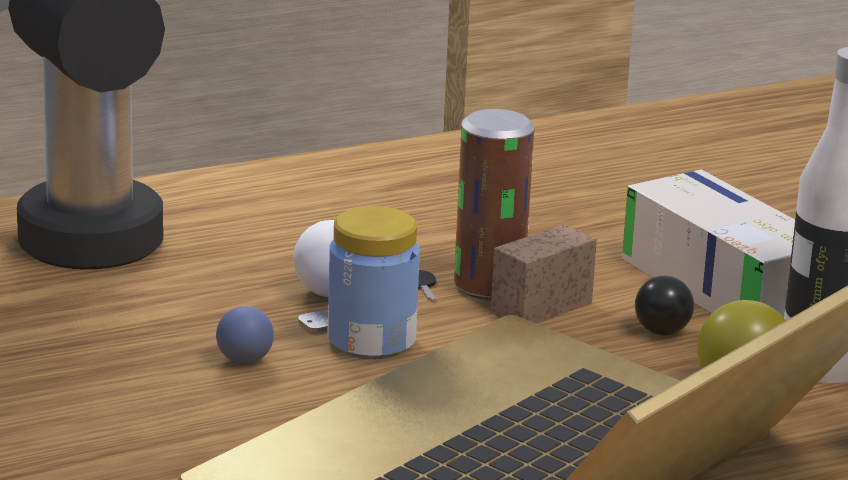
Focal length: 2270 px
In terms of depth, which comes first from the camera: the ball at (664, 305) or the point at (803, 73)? the ball at (664, 305)
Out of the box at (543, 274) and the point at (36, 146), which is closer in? the box at (543, 274)
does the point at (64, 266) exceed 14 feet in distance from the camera nope
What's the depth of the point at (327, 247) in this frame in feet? approximately 5.4 feet
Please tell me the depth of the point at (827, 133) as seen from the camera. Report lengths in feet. approximately 5.0 feet
